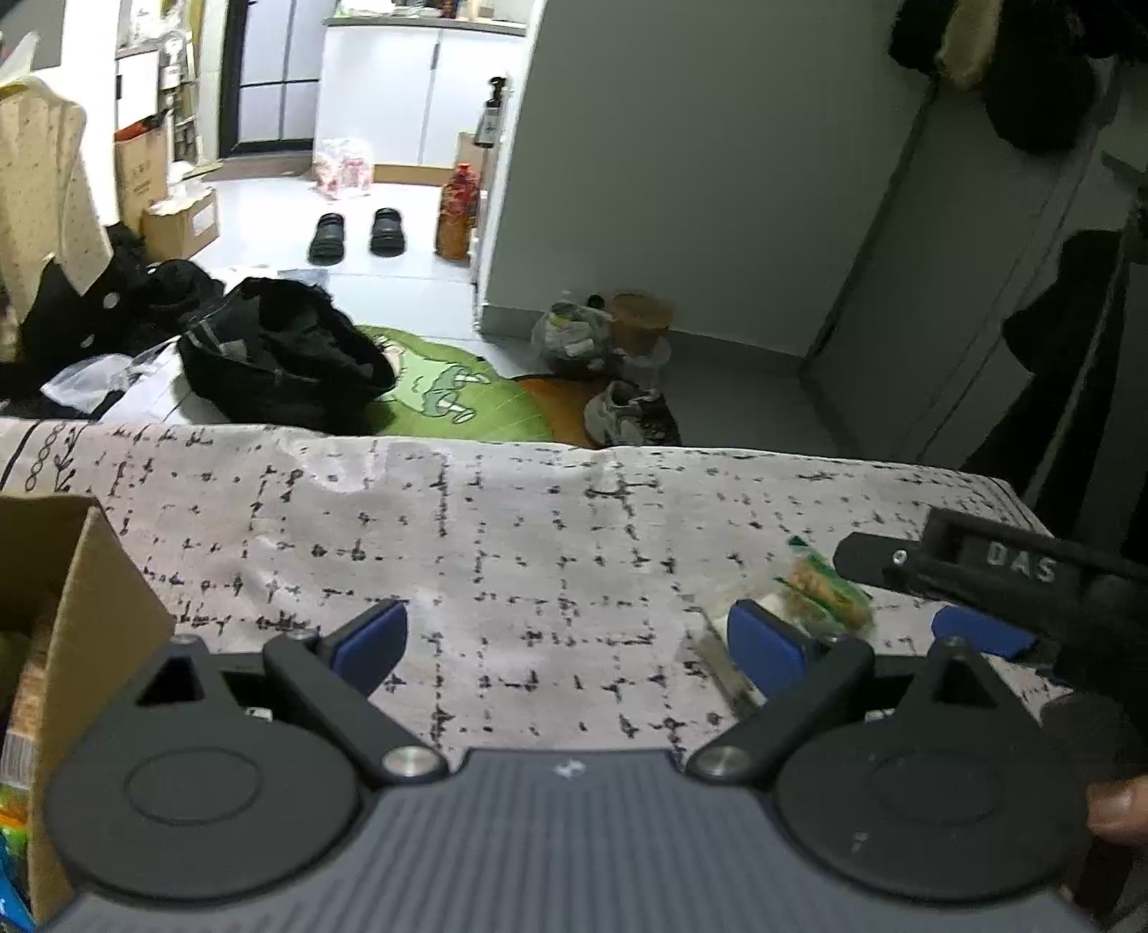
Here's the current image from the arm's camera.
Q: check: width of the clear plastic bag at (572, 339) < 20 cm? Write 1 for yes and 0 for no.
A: 1
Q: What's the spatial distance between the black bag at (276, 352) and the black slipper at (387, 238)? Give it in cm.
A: Approximately 83.4 cm.
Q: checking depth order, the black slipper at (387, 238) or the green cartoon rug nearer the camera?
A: The green cartoon rug.
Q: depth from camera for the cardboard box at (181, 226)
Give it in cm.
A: Approximately 113.9 cm.
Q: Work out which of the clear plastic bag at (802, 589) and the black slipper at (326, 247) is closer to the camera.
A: The clear plastic bag.
